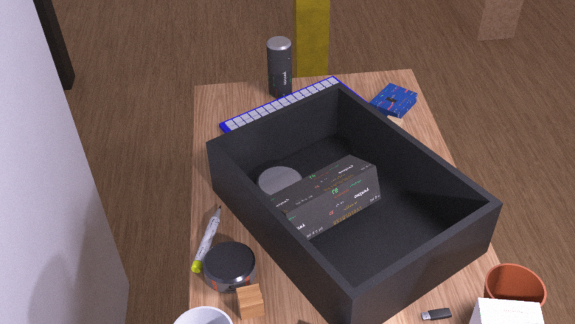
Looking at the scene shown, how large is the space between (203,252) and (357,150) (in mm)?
382

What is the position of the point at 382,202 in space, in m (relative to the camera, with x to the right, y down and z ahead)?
(0.174, 0.074, 1.081)

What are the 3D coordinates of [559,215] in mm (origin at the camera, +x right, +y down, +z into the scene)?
(931, 184, 2040)

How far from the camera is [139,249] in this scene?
1.968 meters

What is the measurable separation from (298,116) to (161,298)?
0.959 metres

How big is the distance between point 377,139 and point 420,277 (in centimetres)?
30.8

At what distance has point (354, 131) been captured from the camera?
1.162 meters

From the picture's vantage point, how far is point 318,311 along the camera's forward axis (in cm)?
91.6

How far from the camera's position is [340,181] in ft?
3.284

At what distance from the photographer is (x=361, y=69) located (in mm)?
2712

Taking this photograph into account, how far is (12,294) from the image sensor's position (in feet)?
3.228

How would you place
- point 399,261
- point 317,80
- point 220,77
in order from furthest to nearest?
1. point 220,77
2. point 317,80
3. point 399,261

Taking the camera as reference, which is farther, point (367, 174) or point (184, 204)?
point (184, 204)

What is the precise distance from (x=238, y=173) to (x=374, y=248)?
0.862ft

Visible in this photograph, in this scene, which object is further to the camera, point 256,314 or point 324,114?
point 324,114

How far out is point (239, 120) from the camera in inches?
48.83

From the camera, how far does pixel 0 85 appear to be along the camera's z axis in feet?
3.289
